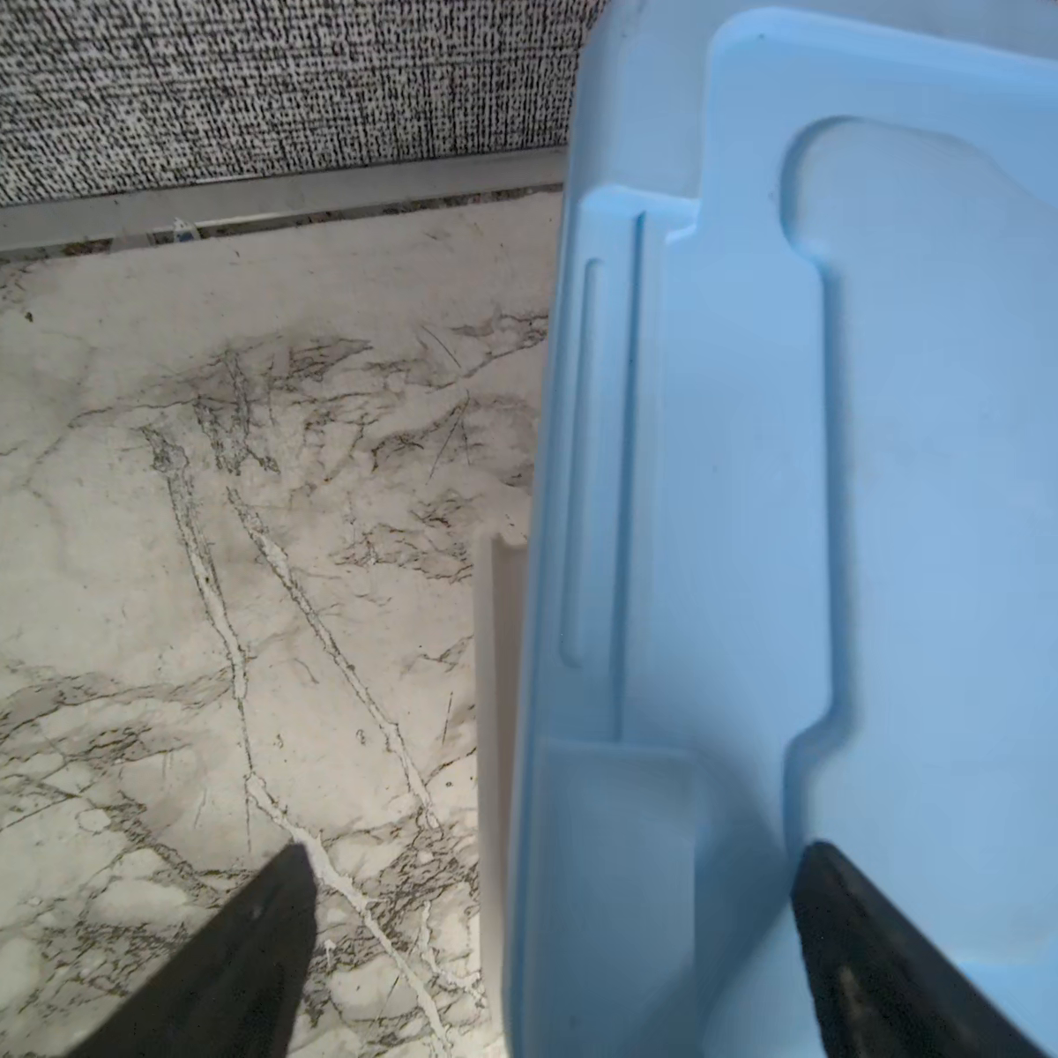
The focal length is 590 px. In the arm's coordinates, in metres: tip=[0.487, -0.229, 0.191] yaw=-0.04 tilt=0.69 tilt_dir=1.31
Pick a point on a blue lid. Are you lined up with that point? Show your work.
Blue lid: at (964, 642)
Going straight down, the gripper lands at: (476, 750)
Offset right in the picture ≈ 0.080 m
Offset up in the picture ≈ 0.036 m
Picture right, in the arm's axes = (cos(yaw), sin(yaw)) = (cos(-0.04), sin(-0.04)) = (0.999, -0.040)
Picture up, in the arm's axes = (-sin(yaw), cos(yaw)) = (0.040, 0.999)
Move = offset right · picture right + offset up · picture up = 0.080 · (0.999, -0.040) + 0.036 · (0.040, 0.999) = (0.081, 0.033) m
Goal = tip + move = (0.487, -0.229) + (0.081, 0.033) = (0.568, -0.196) m
Distance to move = √(0.081² + 0.033²) = 0.087 m
Lined up (within 0.02 m)? 0.087 ≥ 0.02, so no
